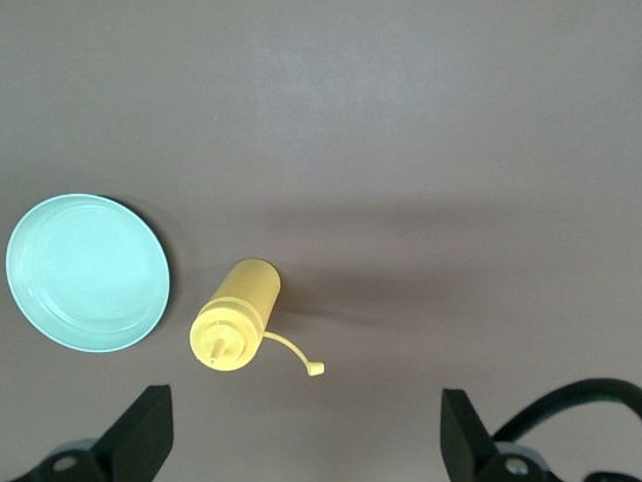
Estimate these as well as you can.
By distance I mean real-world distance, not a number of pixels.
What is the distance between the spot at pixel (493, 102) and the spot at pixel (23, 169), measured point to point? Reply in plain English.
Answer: I get 22.1 inches.
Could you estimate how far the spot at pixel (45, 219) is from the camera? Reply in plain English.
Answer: 22.0 inches.
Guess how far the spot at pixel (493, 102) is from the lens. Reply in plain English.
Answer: Roughly 19.7 inches.
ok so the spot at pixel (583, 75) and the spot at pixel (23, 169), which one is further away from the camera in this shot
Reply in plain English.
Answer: The spot at pixel (23, 169) is more distant.
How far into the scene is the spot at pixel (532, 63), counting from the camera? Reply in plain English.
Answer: That's 19.2 inches.
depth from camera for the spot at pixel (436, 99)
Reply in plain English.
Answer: It's roughly 19.9 inches from the lens.
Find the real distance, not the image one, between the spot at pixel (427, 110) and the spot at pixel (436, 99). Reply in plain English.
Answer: Around 0.6 inches, point to point.
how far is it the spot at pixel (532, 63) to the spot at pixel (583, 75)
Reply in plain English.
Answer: Around 2.3 inches.
